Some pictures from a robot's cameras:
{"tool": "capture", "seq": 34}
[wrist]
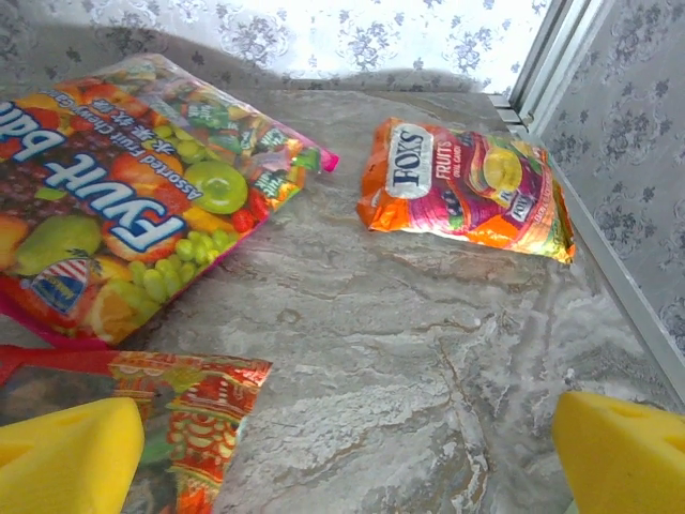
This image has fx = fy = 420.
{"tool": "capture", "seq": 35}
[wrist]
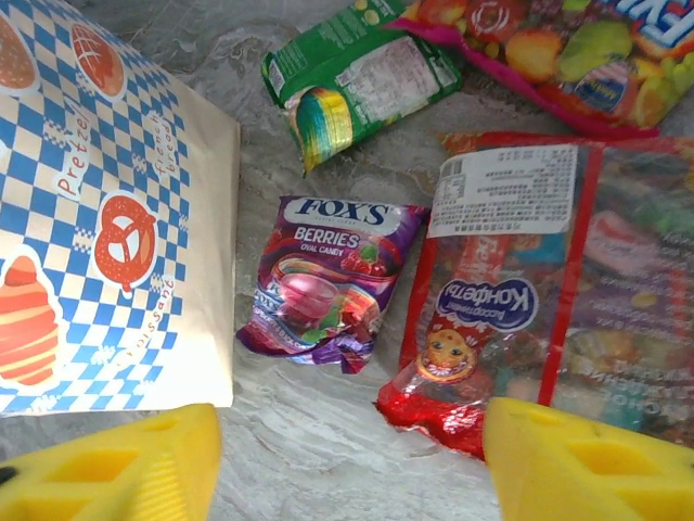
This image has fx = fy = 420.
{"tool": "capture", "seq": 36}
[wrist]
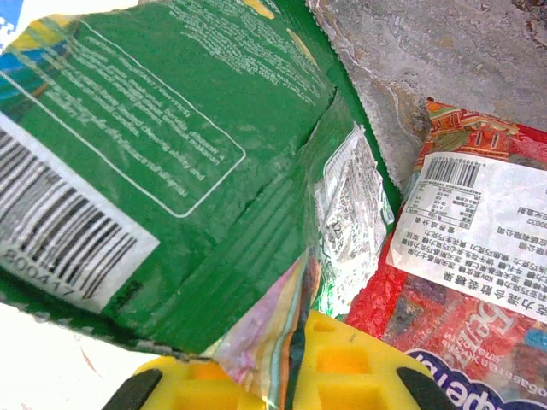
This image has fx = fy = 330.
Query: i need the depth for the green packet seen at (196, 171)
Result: About 6.0cm
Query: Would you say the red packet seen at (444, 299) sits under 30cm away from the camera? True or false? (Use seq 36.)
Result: True
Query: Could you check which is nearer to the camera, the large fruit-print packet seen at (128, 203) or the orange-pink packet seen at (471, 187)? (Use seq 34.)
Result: The large fruit-print packet
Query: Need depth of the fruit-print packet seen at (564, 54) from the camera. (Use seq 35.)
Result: About 27.8cm
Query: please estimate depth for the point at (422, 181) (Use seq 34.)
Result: About 31.2cm
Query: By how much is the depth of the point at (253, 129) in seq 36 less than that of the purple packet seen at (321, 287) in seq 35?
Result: 24.3cm
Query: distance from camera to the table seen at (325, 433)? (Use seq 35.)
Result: About 33.4cm
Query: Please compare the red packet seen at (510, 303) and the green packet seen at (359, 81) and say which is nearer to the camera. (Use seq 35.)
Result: The red packet
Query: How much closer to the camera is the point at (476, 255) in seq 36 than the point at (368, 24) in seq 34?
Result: 26.7cm
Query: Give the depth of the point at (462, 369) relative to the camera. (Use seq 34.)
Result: About 25.5cm
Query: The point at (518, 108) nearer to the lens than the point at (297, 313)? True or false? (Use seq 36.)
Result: False
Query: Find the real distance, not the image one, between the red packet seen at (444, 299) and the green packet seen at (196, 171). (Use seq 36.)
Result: About 13.7cm
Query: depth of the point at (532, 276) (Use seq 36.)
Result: About 13.7cm
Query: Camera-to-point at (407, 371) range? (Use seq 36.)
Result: About 6.1cm
